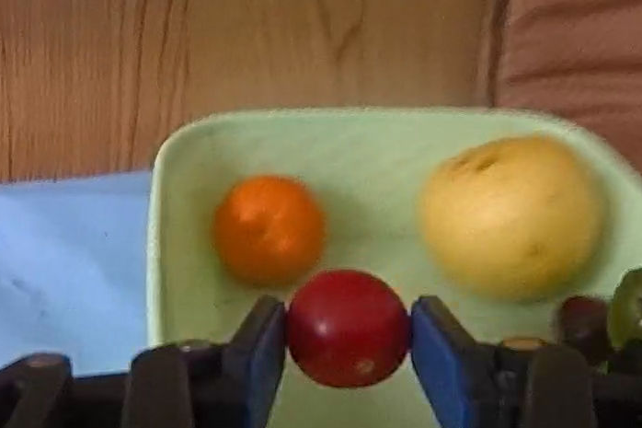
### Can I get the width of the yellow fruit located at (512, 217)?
0.063 m

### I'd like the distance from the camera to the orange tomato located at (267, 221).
0.226 m

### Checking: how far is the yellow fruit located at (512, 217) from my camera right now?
0.216 m

